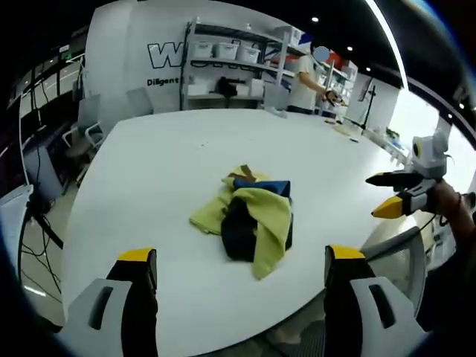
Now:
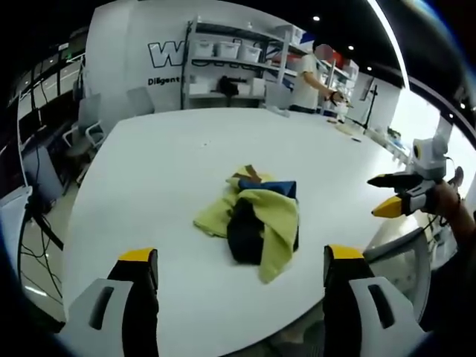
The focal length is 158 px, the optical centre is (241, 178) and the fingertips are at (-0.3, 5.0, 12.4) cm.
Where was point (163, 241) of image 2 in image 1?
[160, 240]
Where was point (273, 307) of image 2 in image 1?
[265, 304]
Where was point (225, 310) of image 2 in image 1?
[219, 306]
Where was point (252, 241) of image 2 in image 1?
[246, 239]
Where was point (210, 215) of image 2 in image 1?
[206, 213]
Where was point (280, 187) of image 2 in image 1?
[273, 187]
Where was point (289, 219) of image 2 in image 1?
[282, 217]
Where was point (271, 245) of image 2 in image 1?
[263, 242]
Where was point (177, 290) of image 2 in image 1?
[174, 288]
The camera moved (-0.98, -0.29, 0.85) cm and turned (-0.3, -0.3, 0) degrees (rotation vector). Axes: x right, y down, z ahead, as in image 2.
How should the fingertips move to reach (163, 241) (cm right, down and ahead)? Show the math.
Same point in image 1: (160, 240)
Lens distortion: too large to triangulate
Depth ≈ 25.8 cm
Right of the camera ≈ -14.9 cm
Down from the camera ≈ 12.0 cm
Offset = (right, down, depth) - fingertips = (-14.9, 12.0, 25.8) - (-0.3, 5.0, 12.4) = (-14.6, 7.0, 13.4) cm
Would the fingertips close on that exact spot? no
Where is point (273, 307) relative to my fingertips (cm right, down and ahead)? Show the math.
Same point in image 1: (265, 304)
Lens distortion: too large to triangulate
Depth ≈ 18.6 cm
Right of the camera ≈ 5.1 cm
Down from the camera ≈ 20.6 cm
Offset = (right, down, depth) - fingertips = (5.1, 20.6, 18.6) - (-0.3, 5.0, 12.4) = (5.4, 15.6, 6.2) cm
Would the fingertips close on that exact spot? no
